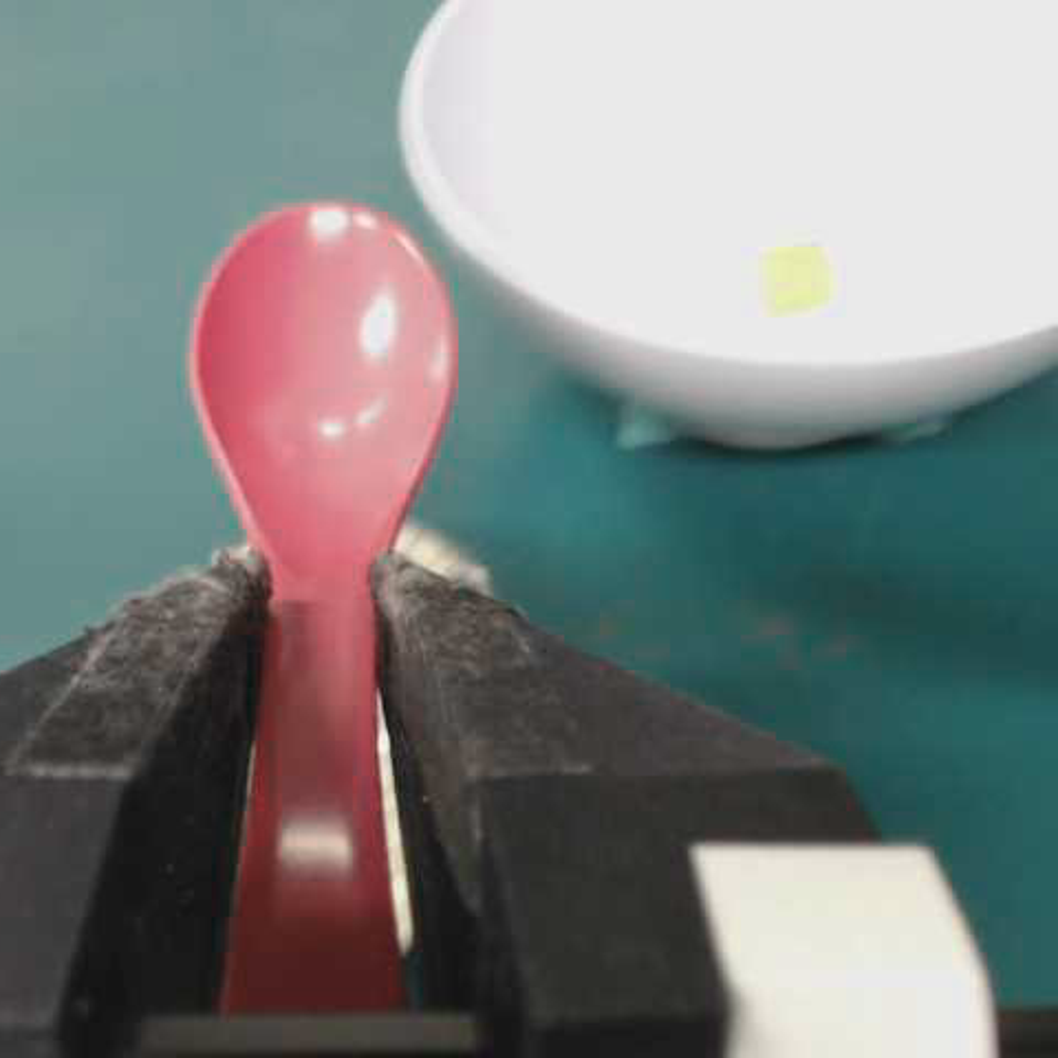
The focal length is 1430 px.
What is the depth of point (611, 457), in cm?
30.9
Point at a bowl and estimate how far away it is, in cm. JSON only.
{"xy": [772, 214], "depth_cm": 34.4}
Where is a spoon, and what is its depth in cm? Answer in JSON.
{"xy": [292, 292], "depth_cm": 18.4}
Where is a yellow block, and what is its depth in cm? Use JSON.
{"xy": [796, 276], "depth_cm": 28.8}
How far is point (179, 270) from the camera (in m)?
0.37
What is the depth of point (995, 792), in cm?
25.0
